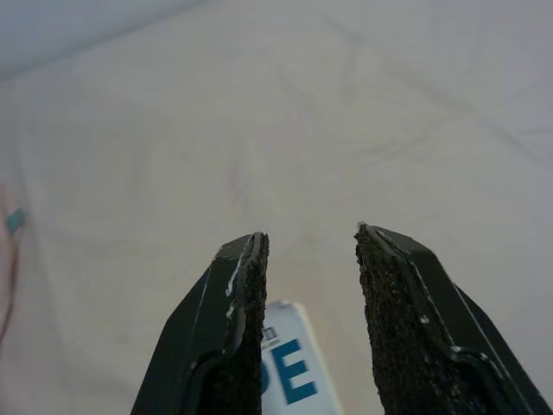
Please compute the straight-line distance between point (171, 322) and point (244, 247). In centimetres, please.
~2.7 cm.
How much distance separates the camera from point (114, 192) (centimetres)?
~44.7 cm.
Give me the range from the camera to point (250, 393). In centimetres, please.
~7.2 cm.
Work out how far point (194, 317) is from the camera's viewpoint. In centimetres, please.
~6.7 cm.
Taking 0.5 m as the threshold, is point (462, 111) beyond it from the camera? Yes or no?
No.
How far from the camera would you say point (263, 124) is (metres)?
~0.464 m.
